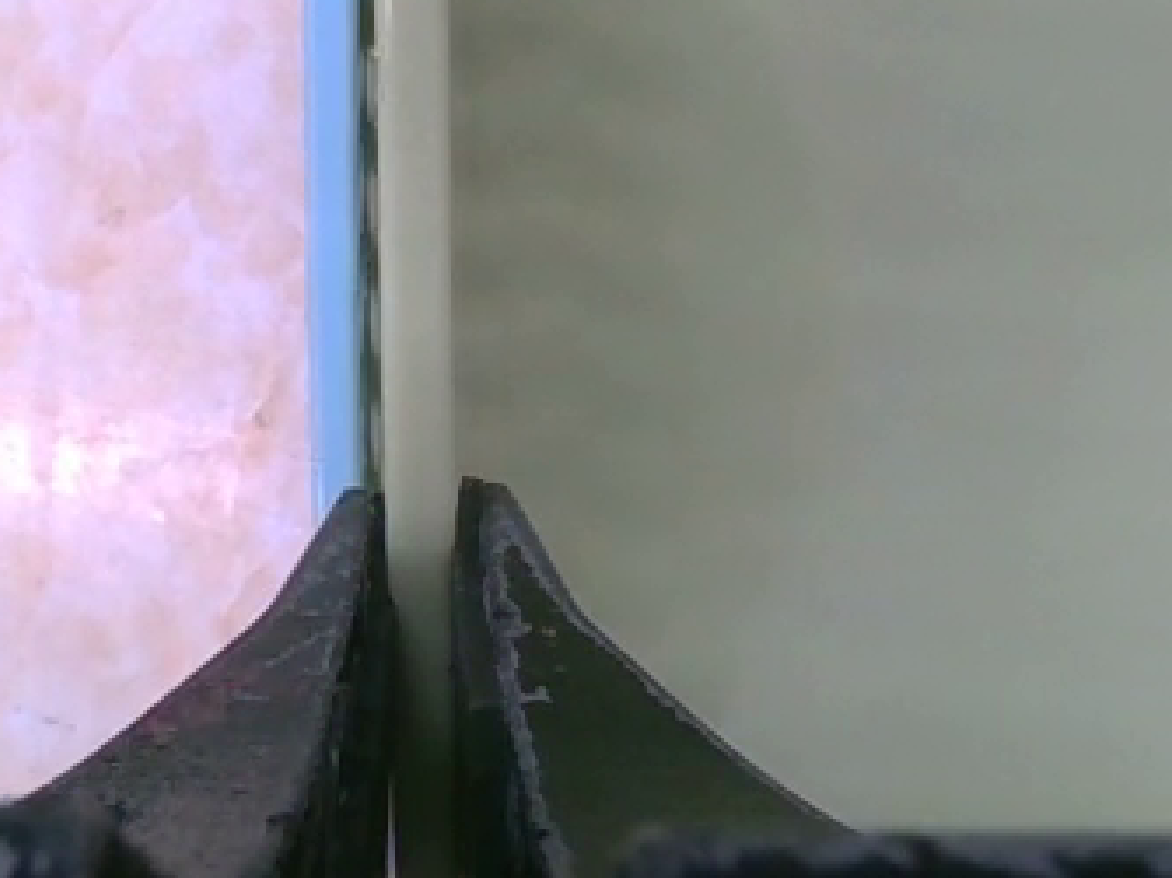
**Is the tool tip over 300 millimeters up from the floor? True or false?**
False.

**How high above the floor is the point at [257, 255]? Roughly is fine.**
0 millimeters.

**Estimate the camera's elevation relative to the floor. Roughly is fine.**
283 millimeters.

